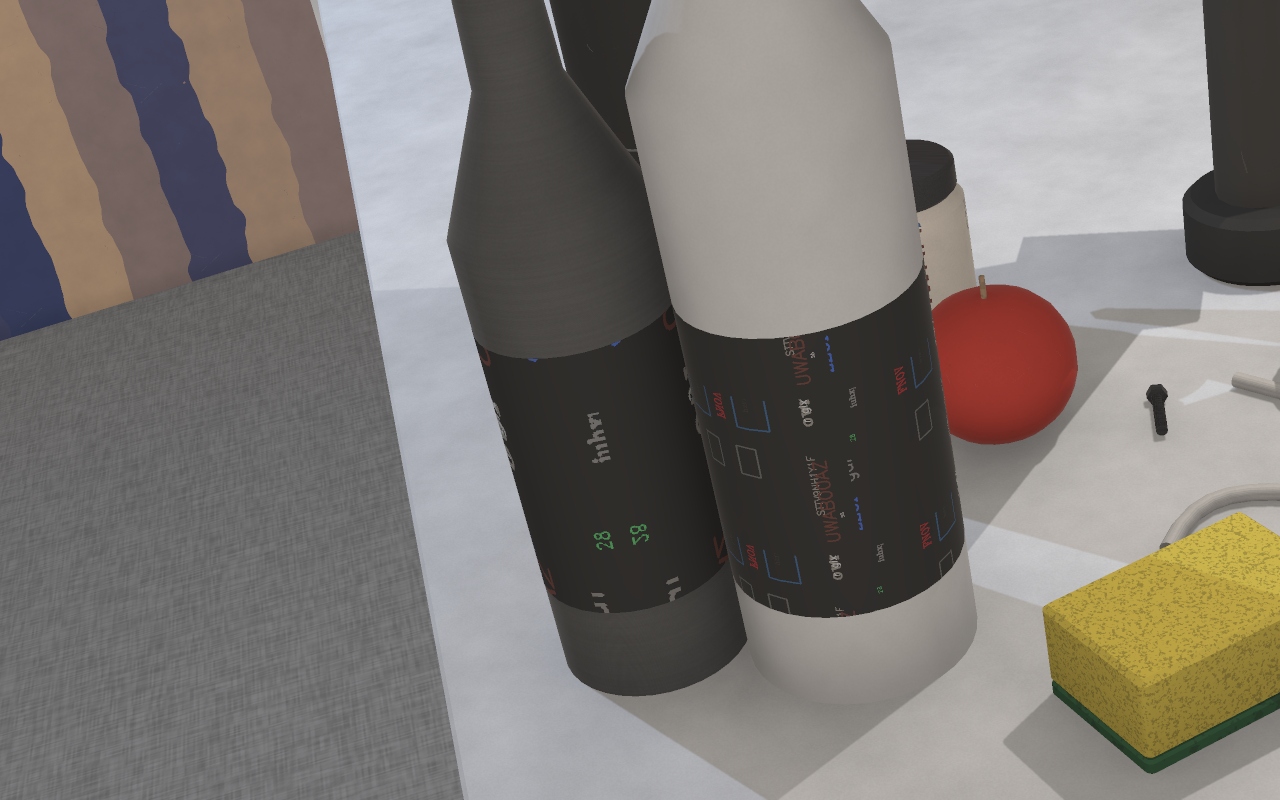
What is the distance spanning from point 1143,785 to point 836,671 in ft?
0.38

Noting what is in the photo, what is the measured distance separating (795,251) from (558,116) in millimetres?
94

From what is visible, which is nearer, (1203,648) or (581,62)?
(1203,648)

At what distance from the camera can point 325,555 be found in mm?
2627

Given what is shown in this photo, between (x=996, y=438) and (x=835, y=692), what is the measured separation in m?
0.16

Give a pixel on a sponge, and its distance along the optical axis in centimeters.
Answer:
(1174,643), 63.3 centimeters

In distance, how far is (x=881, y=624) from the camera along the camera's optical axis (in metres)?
0.69

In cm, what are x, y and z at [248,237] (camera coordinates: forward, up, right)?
(354.2, 30.0, -72.2)

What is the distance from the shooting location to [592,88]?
0.81m

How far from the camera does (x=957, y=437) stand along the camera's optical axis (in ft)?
2.76

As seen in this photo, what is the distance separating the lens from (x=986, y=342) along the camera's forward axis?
79.3cm

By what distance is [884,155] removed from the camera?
0.61 m

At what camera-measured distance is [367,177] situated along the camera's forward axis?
4.137ft

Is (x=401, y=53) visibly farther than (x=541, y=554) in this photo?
Yes

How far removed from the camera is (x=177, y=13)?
3.33 metres

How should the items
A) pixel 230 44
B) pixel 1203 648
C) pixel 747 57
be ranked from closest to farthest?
pixel 747 57, pixel 1203 648, pixel 230 44

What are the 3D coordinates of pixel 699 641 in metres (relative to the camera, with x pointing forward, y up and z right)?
(0.725, -0.091, 0.022)

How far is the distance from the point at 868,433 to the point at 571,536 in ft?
0.40
